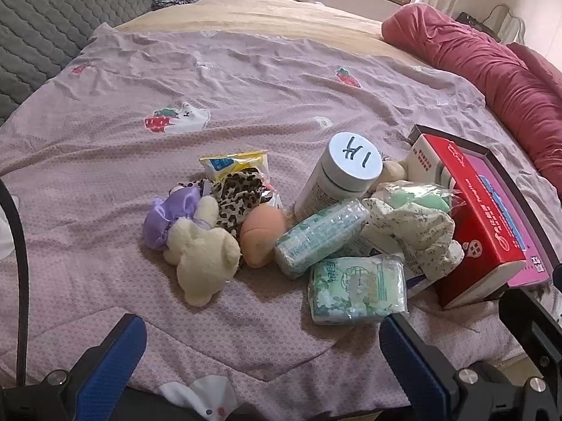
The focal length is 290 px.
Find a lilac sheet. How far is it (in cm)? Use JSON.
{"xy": [81, 166], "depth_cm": 27.9}
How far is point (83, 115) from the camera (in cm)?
34.4
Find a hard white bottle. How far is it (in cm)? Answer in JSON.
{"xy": [339, 180], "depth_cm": 21.8}
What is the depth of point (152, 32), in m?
0.63
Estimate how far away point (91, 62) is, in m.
0.45
